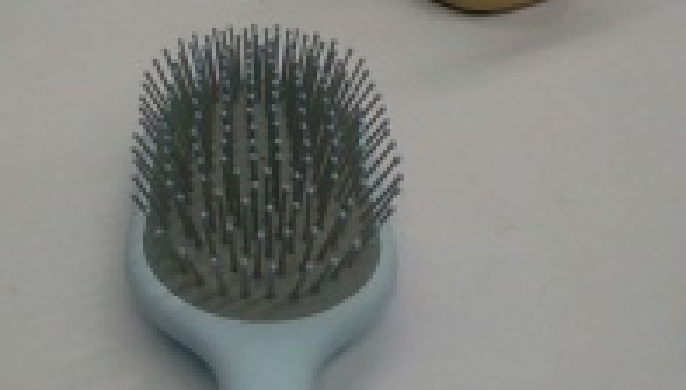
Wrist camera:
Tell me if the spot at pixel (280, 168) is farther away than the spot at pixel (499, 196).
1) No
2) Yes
1) No

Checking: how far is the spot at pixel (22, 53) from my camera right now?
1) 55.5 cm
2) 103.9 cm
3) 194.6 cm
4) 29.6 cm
4) 29.6 cm

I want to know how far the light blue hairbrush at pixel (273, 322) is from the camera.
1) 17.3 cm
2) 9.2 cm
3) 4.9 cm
1) 17.3 cm

